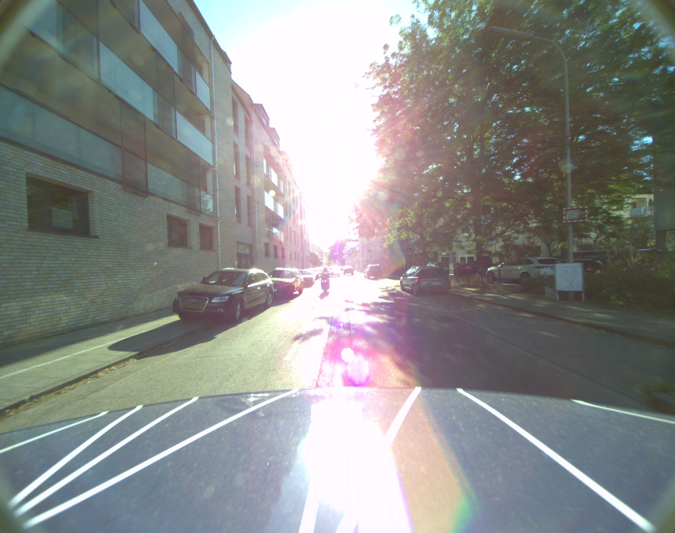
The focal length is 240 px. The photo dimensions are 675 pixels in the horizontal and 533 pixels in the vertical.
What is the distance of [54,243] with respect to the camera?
5.66 meters

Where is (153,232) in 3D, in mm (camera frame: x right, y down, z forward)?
(-6701, -1334, 8559)

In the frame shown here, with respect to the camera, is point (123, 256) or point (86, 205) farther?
point (123, 256)

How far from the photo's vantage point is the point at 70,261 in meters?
5.97

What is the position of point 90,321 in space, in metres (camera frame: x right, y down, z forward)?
(-6.69, 1.40, 6.39)

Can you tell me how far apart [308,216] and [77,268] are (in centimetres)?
4544

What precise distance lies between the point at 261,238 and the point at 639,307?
19.8 metres

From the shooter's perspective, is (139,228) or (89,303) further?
(139,228)

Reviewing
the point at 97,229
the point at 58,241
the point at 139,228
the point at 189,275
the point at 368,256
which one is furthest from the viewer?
the point at 368,256

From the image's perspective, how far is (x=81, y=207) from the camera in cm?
647

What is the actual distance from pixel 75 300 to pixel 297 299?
866cm

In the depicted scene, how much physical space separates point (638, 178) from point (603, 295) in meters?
6.60

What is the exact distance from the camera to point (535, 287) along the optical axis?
1002 centimetres

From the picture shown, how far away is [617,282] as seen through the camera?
264 inches

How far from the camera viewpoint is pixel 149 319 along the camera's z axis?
8057mm

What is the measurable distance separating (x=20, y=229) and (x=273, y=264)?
17335mm

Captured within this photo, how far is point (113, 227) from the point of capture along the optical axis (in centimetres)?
711

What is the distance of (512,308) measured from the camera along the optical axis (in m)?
7.44

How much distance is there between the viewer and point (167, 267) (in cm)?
923

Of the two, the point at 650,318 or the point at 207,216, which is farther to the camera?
the point at 207,216

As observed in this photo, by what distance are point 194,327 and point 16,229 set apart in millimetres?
4164

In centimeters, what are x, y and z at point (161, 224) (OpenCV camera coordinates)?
(-670, -166, 893)

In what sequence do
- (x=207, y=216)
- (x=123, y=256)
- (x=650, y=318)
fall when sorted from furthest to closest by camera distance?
(x=207, y=216)
(x=123, y=256)
(x=650, y=318)
